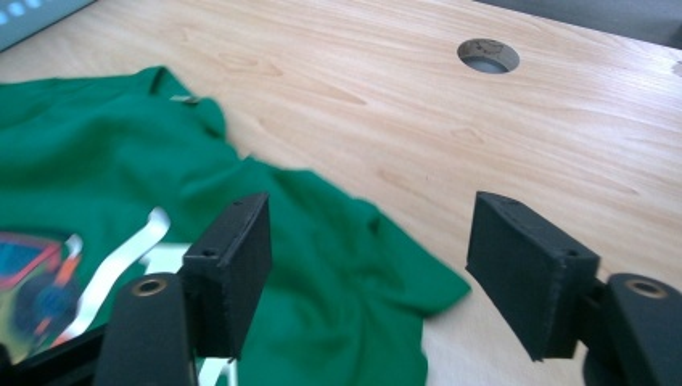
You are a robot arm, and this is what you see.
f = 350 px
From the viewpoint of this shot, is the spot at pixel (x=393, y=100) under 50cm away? Yes.
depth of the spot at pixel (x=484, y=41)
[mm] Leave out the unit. 295
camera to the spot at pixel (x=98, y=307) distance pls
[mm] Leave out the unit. 160
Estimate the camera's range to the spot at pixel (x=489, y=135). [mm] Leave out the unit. 229
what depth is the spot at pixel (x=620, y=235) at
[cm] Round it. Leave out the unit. 19
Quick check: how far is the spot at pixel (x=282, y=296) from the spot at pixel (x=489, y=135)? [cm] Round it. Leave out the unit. 17
